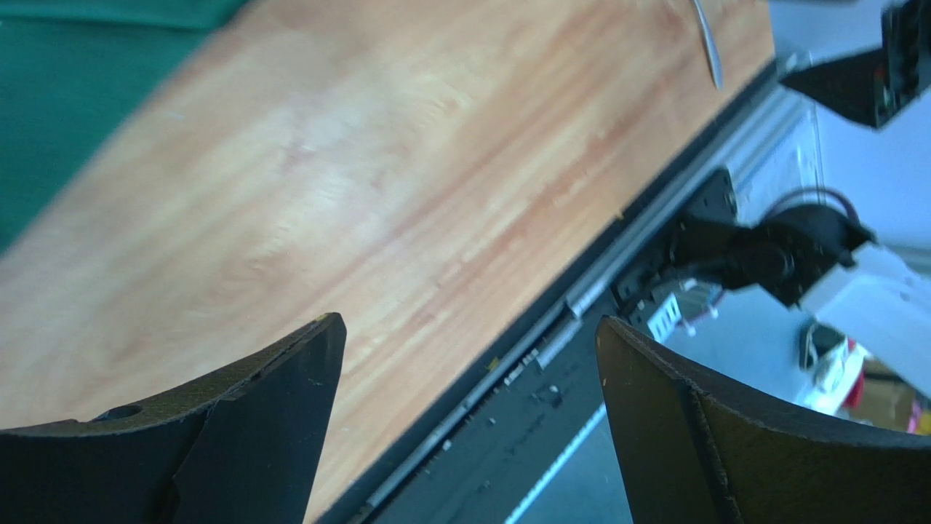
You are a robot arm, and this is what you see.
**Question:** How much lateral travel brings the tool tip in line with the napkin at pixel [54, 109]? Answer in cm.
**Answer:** left: 18.0

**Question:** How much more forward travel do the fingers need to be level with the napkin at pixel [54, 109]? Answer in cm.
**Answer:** 9.8

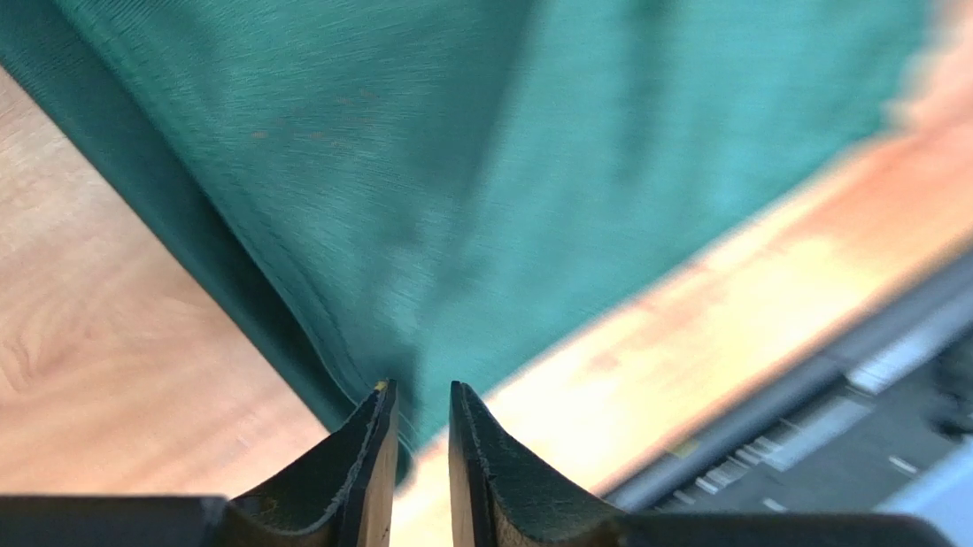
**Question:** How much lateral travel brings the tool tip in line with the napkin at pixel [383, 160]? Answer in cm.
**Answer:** left: 1.1

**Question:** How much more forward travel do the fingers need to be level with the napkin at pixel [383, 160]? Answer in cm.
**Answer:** 5.1

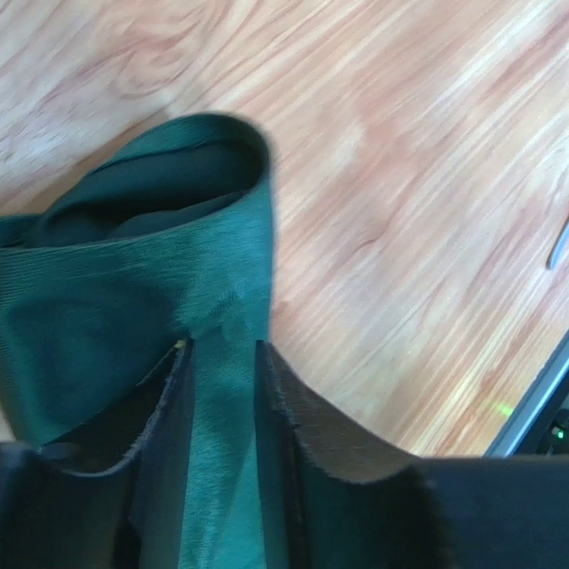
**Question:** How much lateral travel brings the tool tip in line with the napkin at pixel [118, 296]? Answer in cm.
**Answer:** left: 2.5

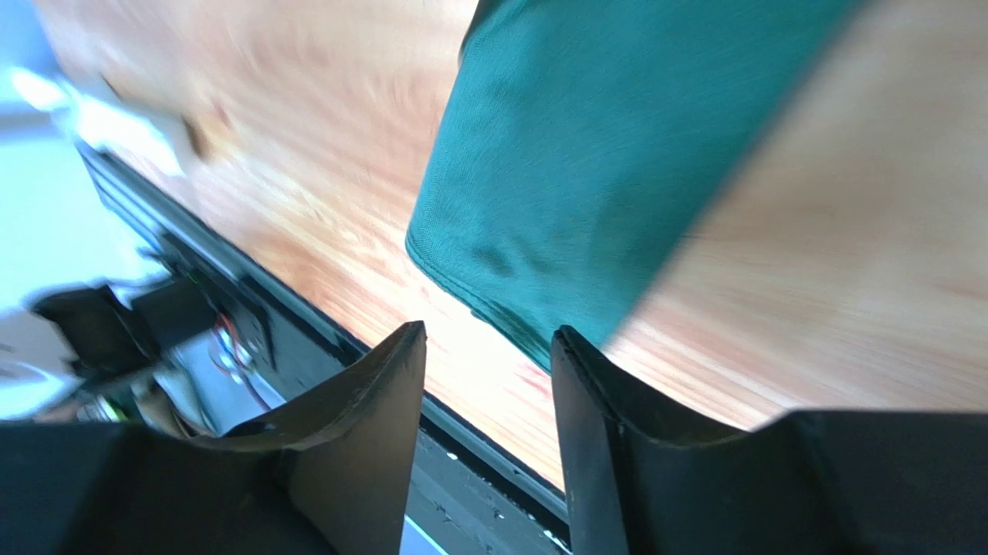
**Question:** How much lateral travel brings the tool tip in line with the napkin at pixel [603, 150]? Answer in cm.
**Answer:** right: 3.6

